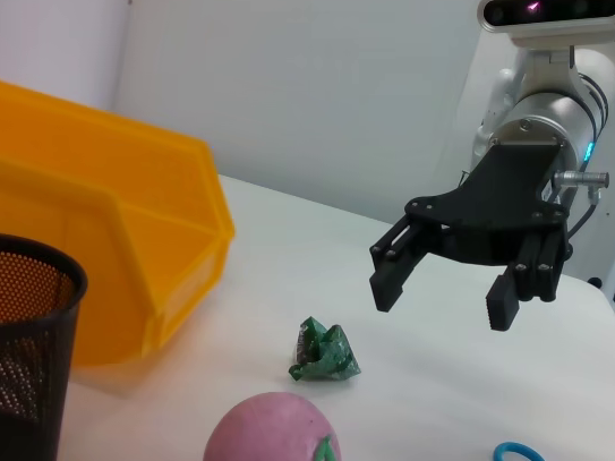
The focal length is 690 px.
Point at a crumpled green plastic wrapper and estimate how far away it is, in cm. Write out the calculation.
Location: (326, 353)
Endpoints: (325, 329), (325, 380)
Span in pixels = 380 - 329 = 51 px
Real span ≈ 3.3 cm
Distance from the camera = focal length × real span / span in pixels = 690 × 3.3 / 51 = 44.6 cm
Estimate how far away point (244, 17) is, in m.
0.794
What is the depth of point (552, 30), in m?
0.419
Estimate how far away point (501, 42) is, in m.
2.501
